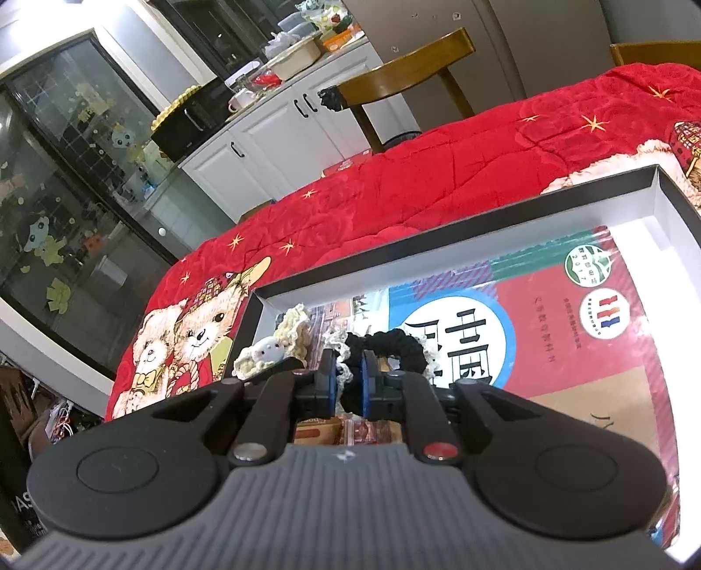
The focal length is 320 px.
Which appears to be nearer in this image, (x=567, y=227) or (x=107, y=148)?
(x=567, y=227)

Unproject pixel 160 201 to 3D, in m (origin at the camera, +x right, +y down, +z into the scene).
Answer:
(-1.193, -0.493, 1.806)

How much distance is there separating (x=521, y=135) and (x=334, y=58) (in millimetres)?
1358

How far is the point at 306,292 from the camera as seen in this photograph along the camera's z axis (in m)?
0.261

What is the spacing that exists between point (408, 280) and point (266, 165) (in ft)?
5.695

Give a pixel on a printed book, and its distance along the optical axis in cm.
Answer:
(570,316), 14.7 cm

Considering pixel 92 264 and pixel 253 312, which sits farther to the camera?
pixel 92 264

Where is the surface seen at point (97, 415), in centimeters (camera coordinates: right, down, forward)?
(-115.9, 63.2, 108.3)

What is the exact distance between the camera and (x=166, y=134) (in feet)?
5.275

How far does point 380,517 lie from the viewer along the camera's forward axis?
1.57 inches

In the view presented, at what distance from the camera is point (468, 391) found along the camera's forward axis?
8.0 cm

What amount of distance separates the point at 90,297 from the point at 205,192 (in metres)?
1.022

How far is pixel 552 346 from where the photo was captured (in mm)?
146

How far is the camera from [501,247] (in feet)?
0.625

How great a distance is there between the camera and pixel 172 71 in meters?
1.636

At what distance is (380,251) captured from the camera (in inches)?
8.70

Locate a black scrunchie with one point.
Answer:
(403, 347)

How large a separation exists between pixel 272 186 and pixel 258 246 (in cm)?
157.2

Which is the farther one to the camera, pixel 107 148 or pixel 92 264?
pixel 107 148
